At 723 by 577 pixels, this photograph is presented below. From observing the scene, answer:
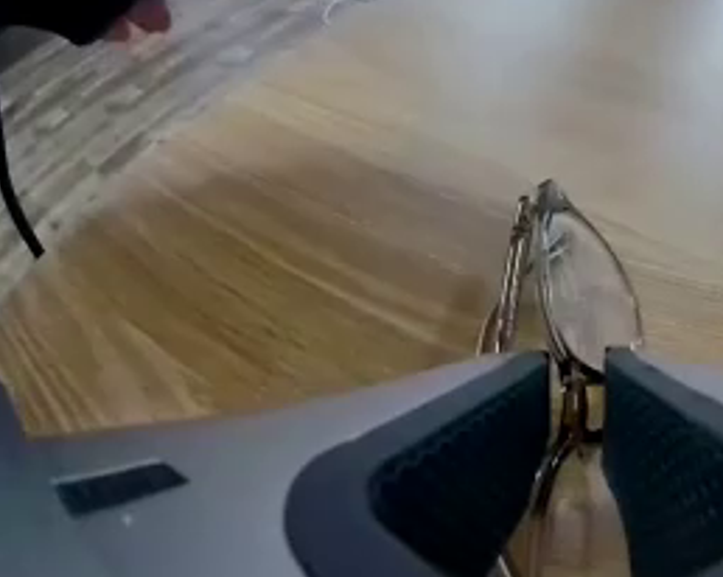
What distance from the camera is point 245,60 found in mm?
1561

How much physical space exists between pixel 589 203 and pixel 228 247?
0.14 meters

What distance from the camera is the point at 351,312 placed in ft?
0.48

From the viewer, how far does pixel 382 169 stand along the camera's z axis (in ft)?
0.58

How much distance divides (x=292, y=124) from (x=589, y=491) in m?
0.19

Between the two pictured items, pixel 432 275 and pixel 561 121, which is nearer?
pixel 432 275

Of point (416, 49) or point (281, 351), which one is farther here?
point (416, 49)

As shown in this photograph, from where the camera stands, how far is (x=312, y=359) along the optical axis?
0.464ft

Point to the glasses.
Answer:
(570, 278)

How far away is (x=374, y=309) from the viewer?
0.15 metres

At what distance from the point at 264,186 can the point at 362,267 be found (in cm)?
5.7

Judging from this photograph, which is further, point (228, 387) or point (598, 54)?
point (598, 54)

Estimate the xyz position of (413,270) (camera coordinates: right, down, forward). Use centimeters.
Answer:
(1.7, -0.6, 15.0)

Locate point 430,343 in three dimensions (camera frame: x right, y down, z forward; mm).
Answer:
(20, 17, 136)

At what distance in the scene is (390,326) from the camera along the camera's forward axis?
0.466 feet

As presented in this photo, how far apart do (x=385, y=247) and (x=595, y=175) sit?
3.66 inches

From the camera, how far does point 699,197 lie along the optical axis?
0.14 m

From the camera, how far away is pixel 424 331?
13.9cm
